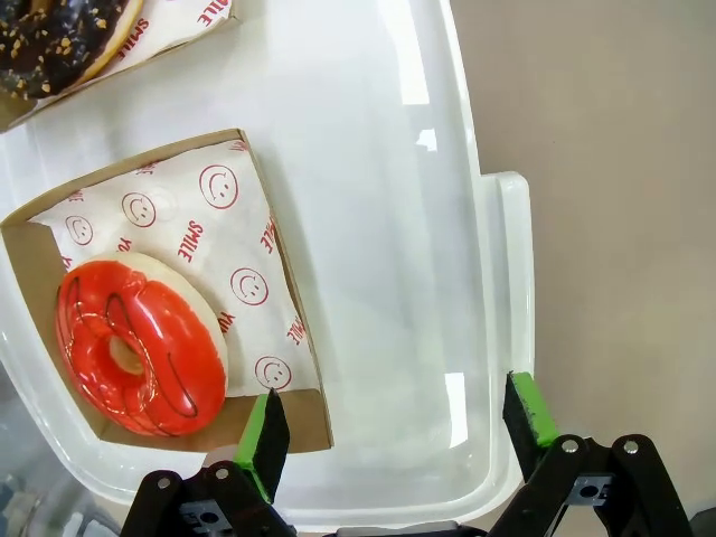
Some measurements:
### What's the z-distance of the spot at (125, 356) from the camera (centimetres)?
Maybe 16 cm.

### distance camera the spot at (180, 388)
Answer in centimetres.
Its depth is about 15 cm.

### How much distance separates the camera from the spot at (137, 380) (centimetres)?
16 cm from the camera.

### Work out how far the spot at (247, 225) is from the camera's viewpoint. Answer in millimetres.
152 mm or so.

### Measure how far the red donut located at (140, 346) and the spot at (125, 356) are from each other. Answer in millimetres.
My estimate is 24 mm.

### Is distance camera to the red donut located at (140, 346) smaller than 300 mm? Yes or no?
yes

